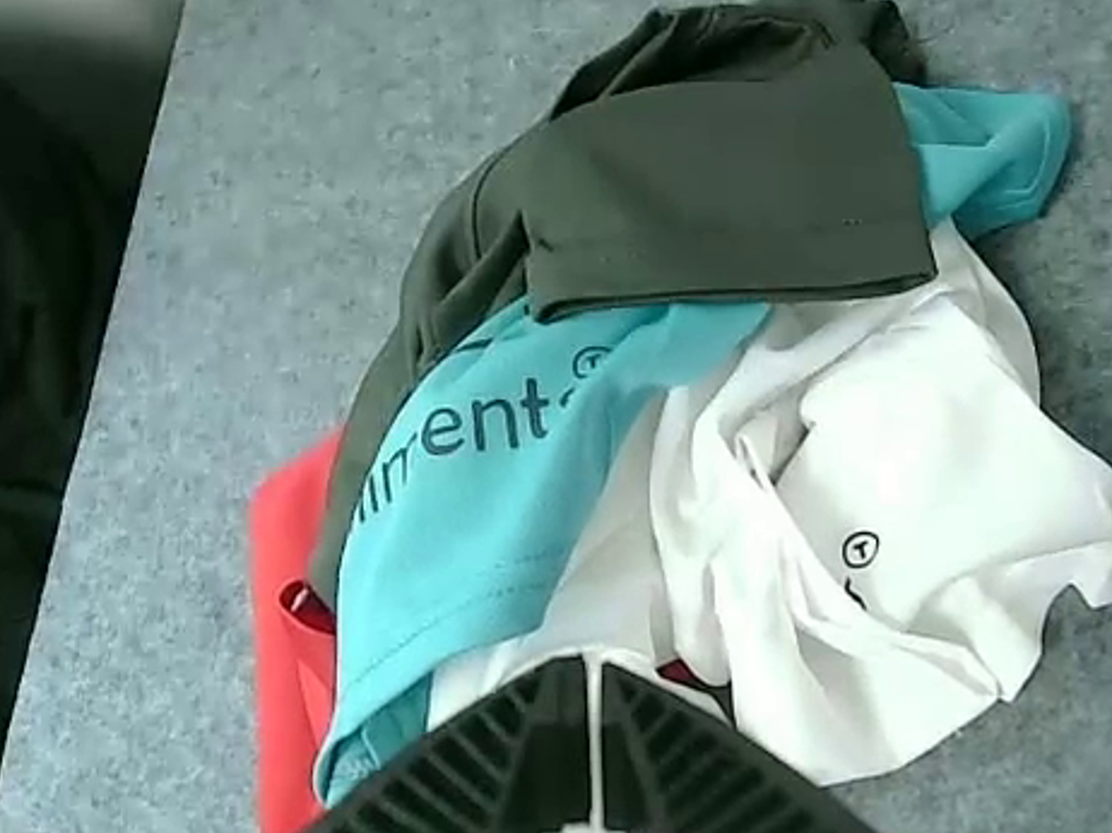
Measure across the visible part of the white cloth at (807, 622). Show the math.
True size ≈ 12.2 cm
Edge pixels: (646, 410), (911, 759)
Apparent size = √((911 - 646)² + (759 - 410)²) = 438 px
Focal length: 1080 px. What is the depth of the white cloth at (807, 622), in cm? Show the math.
Distance = focal length · true size / apparent size = 1080 · 12.2 / 438 = 30.1 cm
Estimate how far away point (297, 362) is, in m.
0.440
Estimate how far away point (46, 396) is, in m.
0.503
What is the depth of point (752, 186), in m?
0.284
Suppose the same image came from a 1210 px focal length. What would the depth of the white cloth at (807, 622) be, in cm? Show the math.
Distance = focal length · true size / apparent size = 1210 · 12.2 / 438 = 33.7 cm
